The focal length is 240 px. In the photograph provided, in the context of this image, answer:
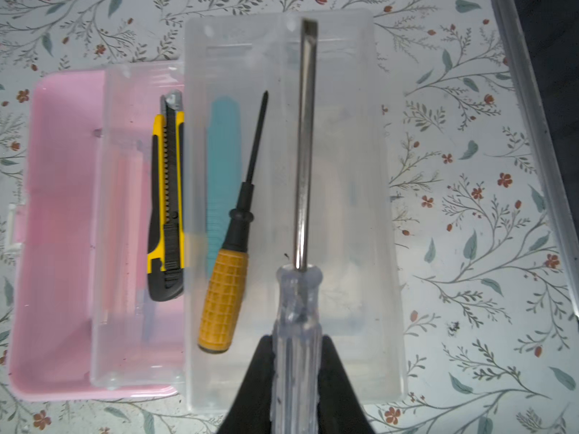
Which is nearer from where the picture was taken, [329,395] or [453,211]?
[329,395]

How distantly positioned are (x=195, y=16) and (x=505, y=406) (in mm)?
552

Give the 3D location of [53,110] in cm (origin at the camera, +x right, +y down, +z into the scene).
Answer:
(-23.1, -9.9, 24.4)

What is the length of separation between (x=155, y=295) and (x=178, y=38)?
11.73 inches

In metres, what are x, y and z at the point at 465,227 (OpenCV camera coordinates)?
(0.200, 0.011, 0.269)

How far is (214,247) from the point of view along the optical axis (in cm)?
15.6

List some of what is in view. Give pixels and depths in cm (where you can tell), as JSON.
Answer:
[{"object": "orange-handled screwdriver", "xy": [223, 301], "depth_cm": 14.3}, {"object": "yellow utility knife", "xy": [167, 196], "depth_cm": 19.7}, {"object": "flat-blade screwdriver", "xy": [303, 150]}]

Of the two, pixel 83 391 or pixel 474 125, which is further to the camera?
pixel 474 125

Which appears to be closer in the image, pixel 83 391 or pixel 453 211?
pixel 83 391

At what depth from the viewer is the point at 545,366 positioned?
0.250m

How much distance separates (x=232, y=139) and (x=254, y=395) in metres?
0.144

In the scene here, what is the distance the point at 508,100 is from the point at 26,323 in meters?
0.537

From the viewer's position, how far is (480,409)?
25.0cm

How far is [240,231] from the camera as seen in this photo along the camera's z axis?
0.506 ft

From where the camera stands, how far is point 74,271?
10.26 inches

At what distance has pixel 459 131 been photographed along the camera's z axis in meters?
0.280

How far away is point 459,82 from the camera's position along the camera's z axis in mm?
286

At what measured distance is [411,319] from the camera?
0.860 feet
